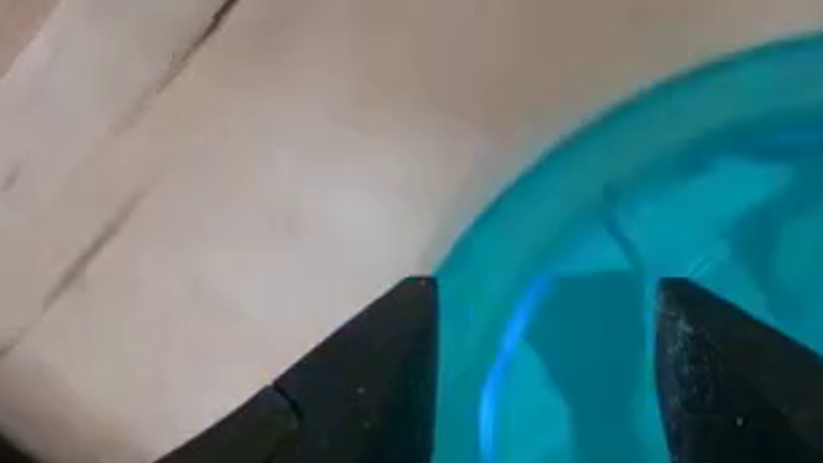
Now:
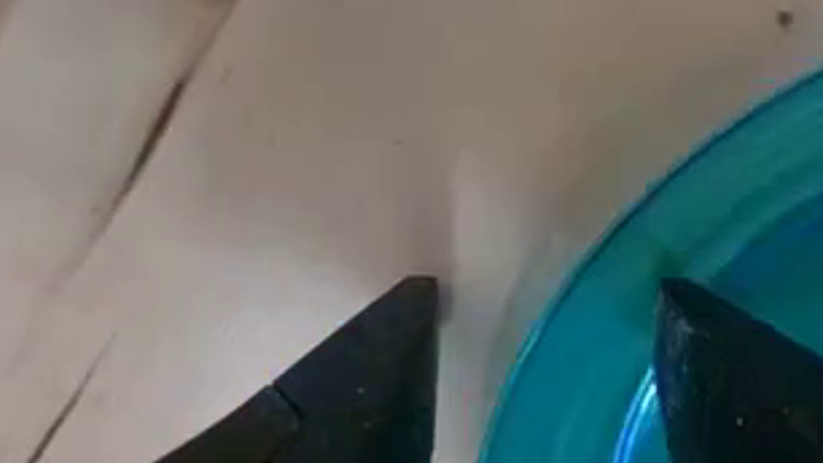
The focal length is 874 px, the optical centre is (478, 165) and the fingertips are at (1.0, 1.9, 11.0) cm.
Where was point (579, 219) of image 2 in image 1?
[525, 132]
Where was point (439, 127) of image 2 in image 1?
[440, 33]
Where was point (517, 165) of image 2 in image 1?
[489, 75]
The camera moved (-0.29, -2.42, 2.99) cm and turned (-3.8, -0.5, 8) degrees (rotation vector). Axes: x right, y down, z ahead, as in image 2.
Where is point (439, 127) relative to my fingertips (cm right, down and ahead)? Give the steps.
Same point in image 1: (440, 33)
Lens distortion: small
With the camera's turn undone = (440, 33) rotated by (3.8, 0.5, -8) degrees = (425, -21)
Parallax in y = -21 - 127 = -148 px
Pixels from centre = -21 - 165 = -186 px
Depth = (focal length * move down - pixels from centre * move ahead) / parallax = (874 * (-2.42) - (-186) * 2.99) / (-148) = (-2115.08 - (-556.14)) / (-148) = -1558.94 / (-148) = 10.5 cm
Right of the camera = (x - centre x) * depth / focal length = (439 - 478) * 10.5 / 874 = -0.5 cm
Down from the camera = (y - centre y) * depth / focal length = (127 - 165) * 10.5 / 874 = -0.5 cm
From the fingertips = (right, down, depth) - fingertips = (-0.5, -0.5, 10.5) - (1.0, 1.9, 11.0) = (-1.5, -2.4, -0.5) cm
Between the fingers? no
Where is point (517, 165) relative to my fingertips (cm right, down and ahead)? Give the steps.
Same point in image 1: (489, 75)
Lens distortion: small
With the camera's turn undone = (489, 75) rotated by (3.8, 0.5, -8) degrees = (480, 15)
Parallax in y = 15 - 165 = -150 px
Pixels from centre = 15 - 165 = -150 px
Depth = (focal length * move down - pixels from centre * move ahead) / parallax = (874 * (-2.42) - (-150) * 2.99) / (-150) = (-2115.08 - (-448.5)) / (-150) = -1666.58 / (-150) = 11.1 cm
Right of the camera = (x - centre x) * depth / focal length = (517 - 478) * 11.1 / 874 = 0.5 cm
Down from the camera = (y - centre y) * depth / focal length = (165 - 165) * 11.1 / 874 = 0.0 cm
From the fingertips = (right, down, depth) - fingertips = (0.5, 0.0, 11.1) - (1.0, 1.9, 11.0) = (-0.5, -1.9, 0.1) cm
Between the fingers? maybe
